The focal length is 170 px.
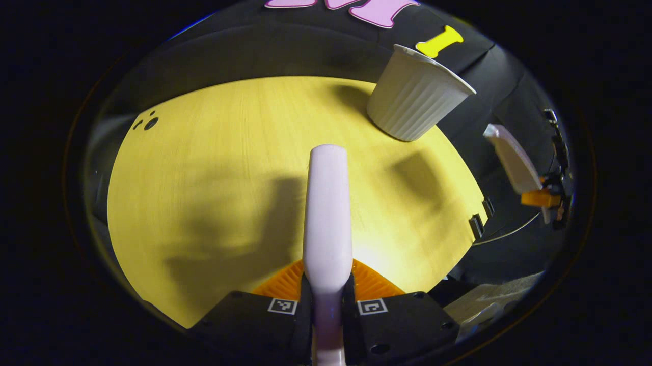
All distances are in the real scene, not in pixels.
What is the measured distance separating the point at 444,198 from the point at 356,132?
0.22 m

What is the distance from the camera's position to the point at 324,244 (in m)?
0.10

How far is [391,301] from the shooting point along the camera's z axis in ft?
0.20

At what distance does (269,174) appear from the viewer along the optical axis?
0.19 meters

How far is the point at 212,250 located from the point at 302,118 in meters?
0.26

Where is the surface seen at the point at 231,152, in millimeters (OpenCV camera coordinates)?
(-131, -53, 196)

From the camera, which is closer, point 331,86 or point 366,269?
point 366,269

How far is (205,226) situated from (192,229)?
2.1cm

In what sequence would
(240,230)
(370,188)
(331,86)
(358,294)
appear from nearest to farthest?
(358,294)
(240,230)
(370,188)
(331,86)

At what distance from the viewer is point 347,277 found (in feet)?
0.32

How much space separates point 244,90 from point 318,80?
7.09 inches

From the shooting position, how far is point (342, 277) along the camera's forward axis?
0.307ft

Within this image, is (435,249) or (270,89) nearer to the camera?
(435,249)

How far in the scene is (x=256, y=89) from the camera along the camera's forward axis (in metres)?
0.27

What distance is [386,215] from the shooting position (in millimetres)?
205

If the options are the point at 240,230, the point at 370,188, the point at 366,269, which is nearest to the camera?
the point at 366,269

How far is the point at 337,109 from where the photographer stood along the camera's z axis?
0.28m

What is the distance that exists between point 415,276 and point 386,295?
0.491 feet

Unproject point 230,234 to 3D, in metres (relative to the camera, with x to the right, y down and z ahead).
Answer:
(-0.106, 0.062, 0.152)

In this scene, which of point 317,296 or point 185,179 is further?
point 185,179

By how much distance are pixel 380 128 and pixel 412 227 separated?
0.21 meters

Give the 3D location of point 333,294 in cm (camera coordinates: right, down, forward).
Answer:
(0.5, 8.5, 8.9)

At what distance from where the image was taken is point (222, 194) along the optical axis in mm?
168
